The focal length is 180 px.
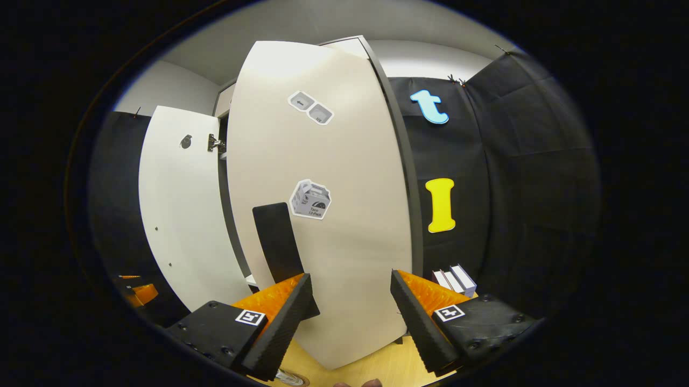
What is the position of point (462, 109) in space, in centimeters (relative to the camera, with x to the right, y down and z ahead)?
(76.4, -65.4, 79.8)

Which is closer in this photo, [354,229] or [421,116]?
[354,229]

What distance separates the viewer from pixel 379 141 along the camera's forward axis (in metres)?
0.283

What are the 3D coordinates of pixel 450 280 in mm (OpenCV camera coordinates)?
(342, 306, 426)

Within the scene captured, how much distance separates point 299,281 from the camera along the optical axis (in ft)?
0.425

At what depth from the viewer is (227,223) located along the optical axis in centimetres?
42.1

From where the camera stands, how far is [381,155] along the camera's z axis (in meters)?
0.284

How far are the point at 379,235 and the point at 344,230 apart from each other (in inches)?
2.50

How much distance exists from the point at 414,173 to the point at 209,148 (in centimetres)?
52.7

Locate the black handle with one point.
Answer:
[274, 242]

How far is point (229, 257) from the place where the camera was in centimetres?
38.9

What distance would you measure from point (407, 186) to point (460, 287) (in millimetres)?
407

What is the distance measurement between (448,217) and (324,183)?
816 mm

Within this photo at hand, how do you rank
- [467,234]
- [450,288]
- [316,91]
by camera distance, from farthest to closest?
[467,234] > [450,288] > [316,91]

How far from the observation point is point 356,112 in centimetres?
28.0

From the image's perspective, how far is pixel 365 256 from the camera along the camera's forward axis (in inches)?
11.68

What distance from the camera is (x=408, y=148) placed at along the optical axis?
0.922ft

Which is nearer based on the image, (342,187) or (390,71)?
(342,187)
